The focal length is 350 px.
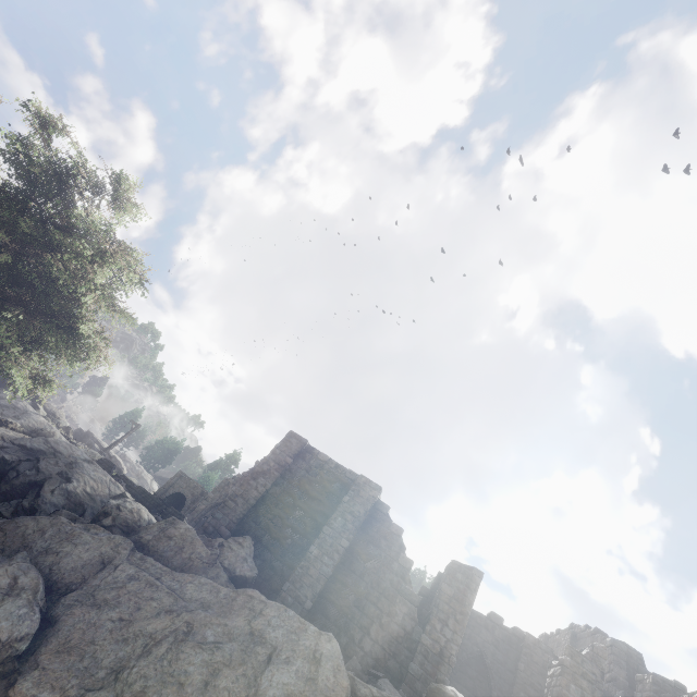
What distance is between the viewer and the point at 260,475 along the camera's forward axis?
58.1 feet

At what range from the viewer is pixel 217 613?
1020cm

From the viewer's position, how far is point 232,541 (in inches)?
546

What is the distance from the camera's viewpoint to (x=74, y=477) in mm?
16781

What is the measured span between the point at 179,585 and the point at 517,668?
52.8 ft

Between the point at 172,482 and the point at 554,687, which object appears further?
the point at 172,482

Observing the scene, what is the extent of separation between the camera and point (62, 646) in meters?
8.87

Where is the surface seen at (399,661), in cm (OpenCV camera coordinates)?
(187, 1157, 1288)

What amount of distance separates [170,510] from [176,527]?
218 inches

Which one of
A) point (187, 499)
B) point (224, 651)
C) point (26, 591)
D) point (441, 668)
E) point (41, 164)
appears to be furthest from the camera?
point (187, 499)

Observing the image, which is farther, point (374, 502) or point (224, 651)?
point (374, 502)

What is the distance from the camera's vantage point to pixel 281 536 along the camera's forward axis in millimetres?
15828

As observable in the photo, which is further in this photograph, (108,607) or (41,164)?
(41,164)

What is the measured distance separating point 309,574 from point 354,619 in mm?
2366

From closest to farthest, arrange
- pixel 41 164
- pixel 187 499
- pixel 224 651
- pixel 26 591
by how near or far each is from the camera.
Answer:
pixel 224 651
pixel 26 591
pixel 41 164
pixel 187 499

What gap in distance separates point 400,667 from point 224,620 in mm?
7270

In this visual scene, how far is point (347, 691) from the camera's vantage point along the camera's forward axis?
28.2 ft

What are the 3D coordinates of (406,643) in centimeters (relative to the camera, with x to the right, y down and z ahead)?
(222, 1122, 1327)

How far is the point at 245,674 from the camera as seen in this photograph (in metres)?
8.62

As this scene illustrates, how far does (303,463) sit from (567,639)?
2386 centimetres

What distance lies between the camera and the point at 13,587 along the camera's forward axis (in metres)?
9.90

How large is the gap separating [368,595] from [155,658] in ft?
27.3

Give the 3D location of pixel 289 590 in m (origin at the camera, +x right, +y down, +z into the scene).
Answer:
(-2.40, 9.79, 14.09)
